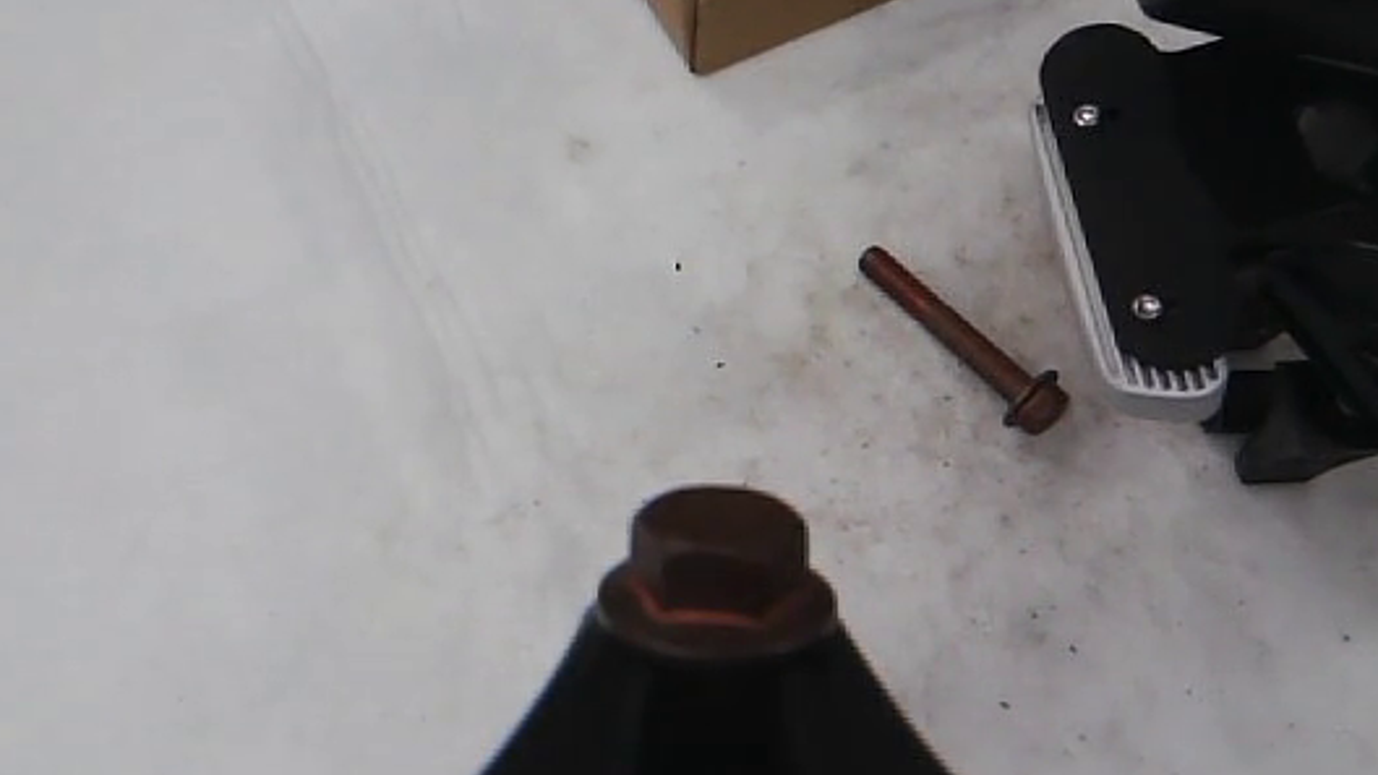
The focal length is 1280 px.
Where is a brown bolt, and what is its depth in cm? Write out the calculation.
Position in the image: (1034, 400)
Edge pixels: (879, 289), (1059, 419)
Apparent size = sqrt((1059 - 879)**2 + (419 - 289)**2) = 222 px
True size ~ 6.6 cm
Distance from the camera = focal length * true size / apparent size = 1280 * 6.6 / 222 = 38.1 cm
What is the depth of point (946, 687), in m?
0.334
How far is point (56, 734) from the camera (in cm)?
33.2
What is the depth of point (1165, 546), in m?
0.350
